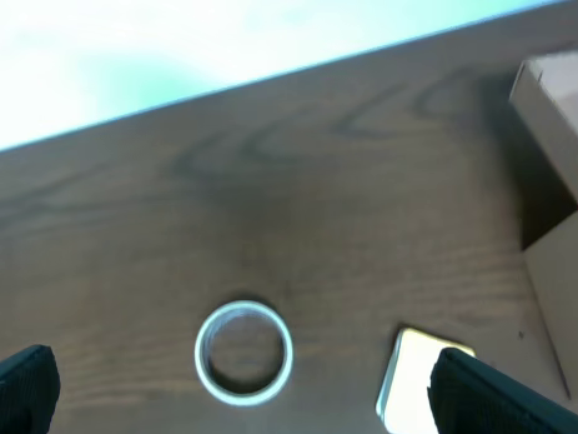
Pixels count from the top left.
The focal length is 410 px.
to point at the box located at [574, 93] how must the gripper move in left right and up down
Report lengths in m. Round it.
0.31 meters to the right / 0.02 meters up
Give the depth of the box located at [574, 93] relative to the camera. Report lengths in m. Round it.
0.37 meters
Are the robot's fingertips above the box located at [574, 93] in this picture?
no
